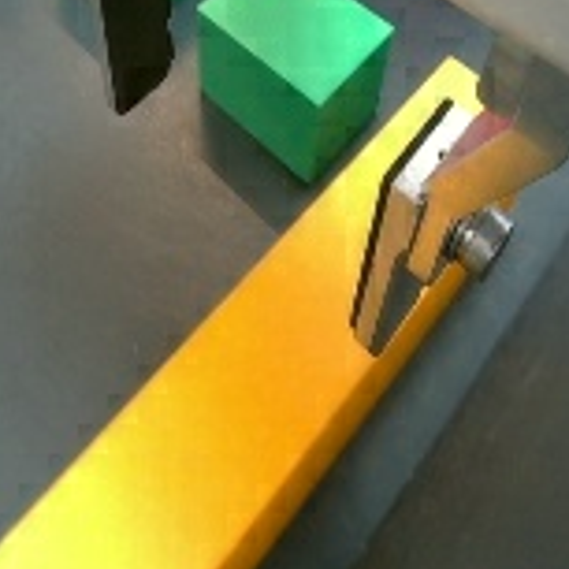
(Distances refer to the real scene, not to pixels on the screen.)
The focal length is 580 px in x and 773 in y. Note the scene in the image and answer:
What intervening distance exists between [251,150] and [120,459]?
0.125m

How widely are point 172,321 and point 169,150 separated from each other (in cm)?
6.1

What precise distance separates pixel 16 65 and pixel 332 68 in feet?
0.458

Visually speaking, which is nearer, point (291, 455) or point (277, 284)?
point (291, 455)

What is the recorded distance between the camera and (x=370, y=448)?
18.1cm

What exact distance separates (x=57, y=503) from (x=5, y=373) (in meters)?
0.068

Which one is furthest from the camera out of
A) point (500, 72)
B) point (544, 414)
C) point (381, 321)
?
point (544, 414)

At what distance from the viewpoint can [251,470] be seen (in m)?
0.135

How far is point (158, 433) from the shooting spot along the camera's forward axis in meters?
0.137

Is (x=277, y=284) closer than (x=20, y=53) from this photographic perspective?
Yes

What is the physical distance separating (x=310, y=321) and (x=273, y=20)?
4.18 inches

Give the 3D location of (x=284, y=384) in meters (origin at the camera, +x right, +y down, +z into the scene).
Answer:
(0.000, 0.019, 0.146)

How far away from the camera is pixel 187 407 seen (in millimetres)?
141

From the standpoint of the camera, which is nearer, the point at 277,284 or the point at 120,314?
the point at 277,284

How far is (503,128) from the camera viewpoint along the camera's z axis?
0.088m

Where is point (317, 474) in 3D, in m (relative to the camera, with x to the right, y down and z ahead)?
(0.009, 0.040, 0.164)

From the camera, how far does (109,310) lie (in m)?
0.194

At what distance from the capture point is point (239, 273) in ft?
0.675

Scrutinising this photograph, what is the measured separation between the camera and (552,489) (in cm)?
13.9

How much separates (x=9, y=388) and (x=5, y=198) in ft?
0.207

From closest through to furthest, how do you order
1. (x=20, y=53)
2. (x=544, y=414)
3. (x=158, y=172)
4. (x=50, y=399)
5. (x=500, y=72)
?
(x=500, y=72) < (x=544, y=414) < (x=50, y=399) < (x=158, y=172) < (x=20, y=53)

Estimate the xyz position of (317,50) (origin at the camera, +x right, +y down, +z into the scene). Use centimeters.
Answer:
(1.2, -6.4, 21.5)

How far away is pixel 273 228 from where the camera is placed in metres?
0.216
